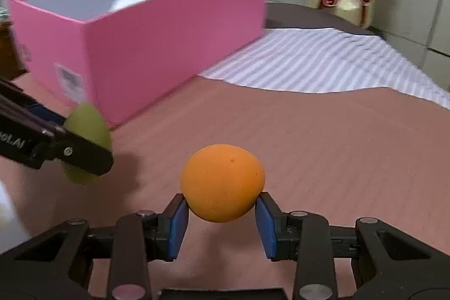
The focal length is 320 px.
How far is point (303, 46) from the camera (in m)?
0.419
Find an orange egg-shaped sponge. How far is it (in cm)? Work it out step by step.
Location: (222, 177)
Opposite edges: (199, 216), (241, 148)
Size in pixels = √((241 - 199)² + (216 - 148)²) = 80 px
Physical size ≈ 3.5 cm
Depth = focal length · physical size / size in pixels = 320 · 3.5 / 80 = 14.0 cm
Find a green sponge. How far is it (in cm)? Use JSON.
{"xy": [85, 121], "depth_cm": 19.7}
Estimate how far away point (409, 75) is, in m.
0.448
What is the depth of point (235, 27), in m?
0.386
